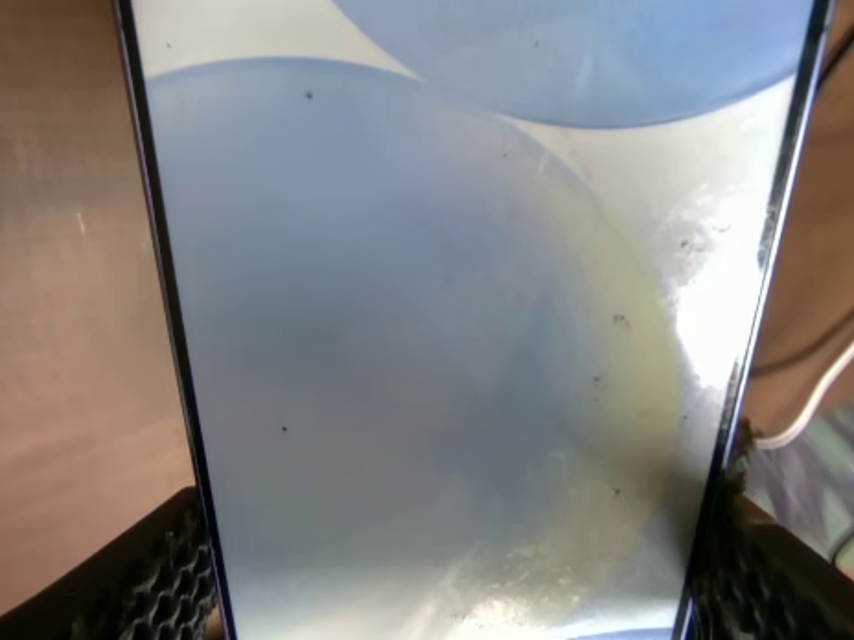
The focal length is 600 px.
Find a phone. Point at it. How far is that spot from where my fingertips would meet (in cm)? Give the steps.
Where the fingertips would meet: at (426, 522), depth ≈ 9.5 cm
Phone: at (470, 160), depth ≈ 7.1 cm
Forward = object depth − fingertip depth = 7.1 − 9.5 = -2.4 cm
Right of the fingertips ≈ 0.5 cm
Down from the fingertips ≈ -5.1 cm
Straight-line distance = √(forward² + right² + down²) = √((-2.4)² + 0.5² + (-5.1)²) = 5.7 cm
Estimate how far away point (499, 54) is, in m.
0.066
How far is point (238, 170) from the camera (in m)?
0.071
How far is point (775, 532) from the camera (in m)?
0.075
